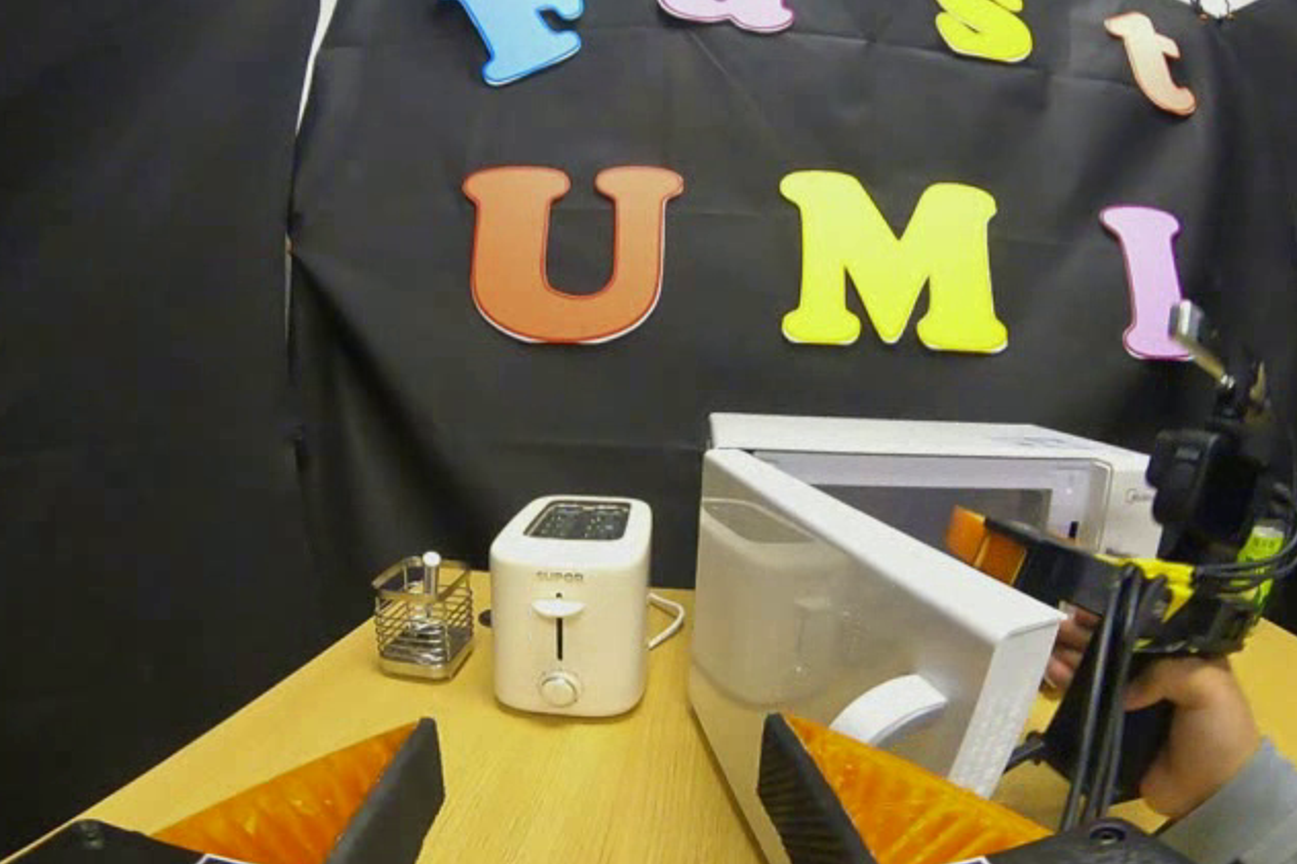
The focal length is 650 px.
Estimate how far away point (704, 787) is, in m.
0.39
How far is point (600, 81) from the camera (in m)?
0.87
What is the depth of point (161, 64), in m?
0.60
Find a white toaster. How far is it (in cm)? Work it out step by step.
Pixel: (571, 548)
Endpoints: (491, 605), (645, 605)
Size in the image = 645 - 491 = 154 px
Physical size: about 11.6 cm
Distance from the camera = focal length * physical size / size in the image = 650 * 11.6 / 154 = 49.0 cm
